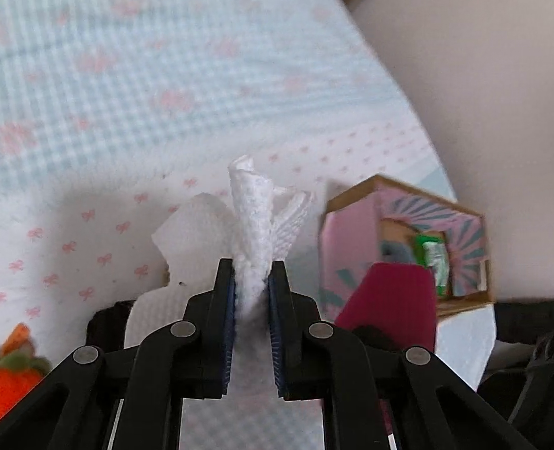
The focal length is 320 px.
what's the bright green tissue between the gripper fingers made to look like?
the tissue there is white, not green
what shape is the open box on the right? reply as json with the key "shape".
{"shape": "rectangular"}
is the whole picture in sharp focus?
no, it's soft overall and the far background is noticeably blurry.
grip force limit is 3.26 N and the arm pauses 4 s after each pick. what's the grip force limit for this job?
3.26 N
Which is further off, the white paper tissue at (x=249, y=209) or the orange toy at (x=7, y=381)?
The orange toy.
